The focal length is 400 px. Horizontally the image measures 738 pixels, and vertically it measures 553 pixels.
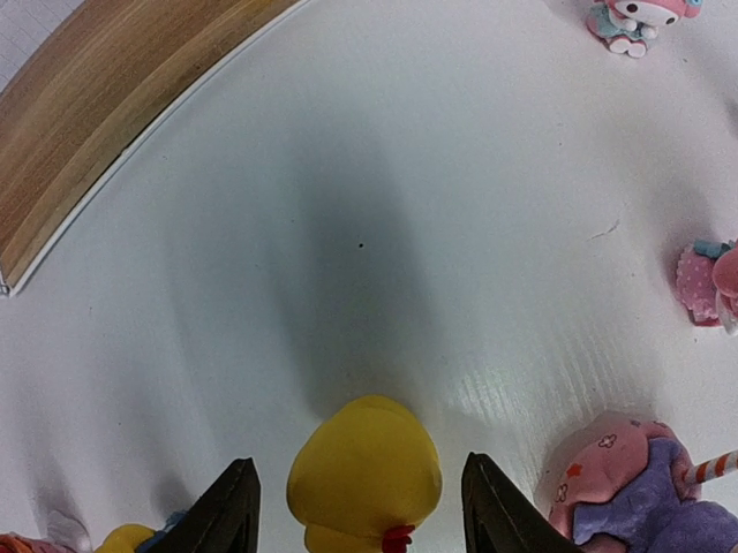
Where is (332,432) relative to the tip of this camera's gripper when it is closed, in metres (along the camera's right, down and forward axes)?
(-0.007, -0.010, 0.009)

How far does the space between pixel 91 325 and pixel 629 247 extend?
23.2cm

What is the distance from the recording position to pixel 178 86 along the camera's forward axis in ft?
0.54

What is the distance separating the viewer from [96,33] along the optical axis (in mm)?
188

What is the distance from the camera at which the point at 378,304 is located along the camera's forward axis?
13.7cm

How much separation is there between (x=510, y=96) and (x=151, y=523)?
23.9cm

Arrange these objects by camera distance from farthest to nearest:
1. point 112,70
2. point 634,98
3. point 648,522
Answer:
point 112,70
point 634,98
point 648,522

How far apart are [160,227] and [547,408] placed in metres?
0.17

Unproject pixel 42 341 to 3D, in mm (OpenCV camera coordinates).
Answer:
(-168, 34, 161)

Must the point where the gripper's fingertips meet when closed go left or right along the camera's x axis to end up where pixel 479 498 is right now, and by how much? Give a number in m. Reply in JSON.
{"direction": "right", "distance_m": 0.028}

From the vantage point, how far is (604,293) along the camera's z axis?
0.409 ft

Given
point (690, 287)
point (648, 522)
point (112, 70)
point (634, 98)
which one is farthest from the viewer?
point (112, 70)

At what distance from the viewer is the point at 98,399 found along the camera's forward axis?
0.15m

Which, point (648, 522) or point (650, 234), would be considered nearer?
point (648, 522)

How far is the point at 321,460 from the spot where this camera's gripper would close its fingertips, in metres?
0.01

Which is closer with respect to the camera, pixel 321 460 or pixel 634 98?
pixel 321 460

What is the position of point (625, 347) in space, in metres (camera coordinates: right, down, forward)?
(0.095, 0.025, 0.120)

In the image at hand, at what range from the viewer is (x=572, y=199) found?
13.3cm

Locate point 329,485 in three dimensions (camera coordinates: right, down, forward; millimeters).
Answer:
(-8, 52, 90)

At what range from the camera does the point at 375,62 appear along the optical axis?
0.16 m

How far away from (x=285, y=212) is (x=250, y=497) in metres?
0.10

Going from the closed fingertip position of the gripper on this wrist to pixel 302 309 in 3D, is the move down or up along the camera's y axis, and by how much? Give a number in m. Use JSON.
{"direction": "up", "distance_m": 0.041}

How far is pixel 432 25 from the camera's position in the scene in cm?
15.8

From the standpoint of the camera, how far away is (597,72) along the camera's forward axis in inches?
5.55

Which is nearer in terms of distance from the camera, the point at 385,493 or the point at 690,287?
the point at 385,493

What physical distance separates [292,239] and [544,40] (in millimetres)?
146

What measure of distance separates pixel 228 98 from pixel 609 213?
171 mm
